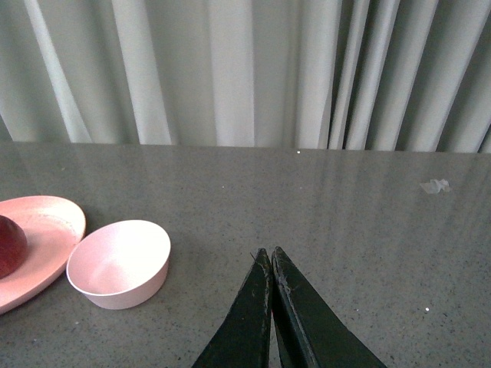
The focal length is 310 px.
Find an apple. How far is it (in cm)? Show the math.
Pixel: (12, 237)
Opposite edges: (13, 221), (13, 271)
Apparent size = 271 - 221 = 50 px
Actual size ~ 6.4 cm
Distance from the camera = focal length * actual size / apparent size = 310 * 6.4 / 50 = 39.7 cm
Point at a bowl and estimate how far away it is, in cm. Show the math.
Pixel: (118, 266)
Opposite edges: (67, 264), (167, 264)
Apparent size = 167 - 67 = 100 px
Actual size ~ 11.9 cm
Distance from the camera = focal length * actual size / apparent size = 310 * 11.9 / 100 = 36.9 cm
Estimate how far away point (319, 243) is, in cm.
43.8
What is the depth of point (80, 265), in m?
0.37
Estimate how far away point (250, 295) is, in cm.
7.5
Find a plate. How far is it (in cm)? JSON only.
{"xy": [51, 221], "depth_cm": 47.5}
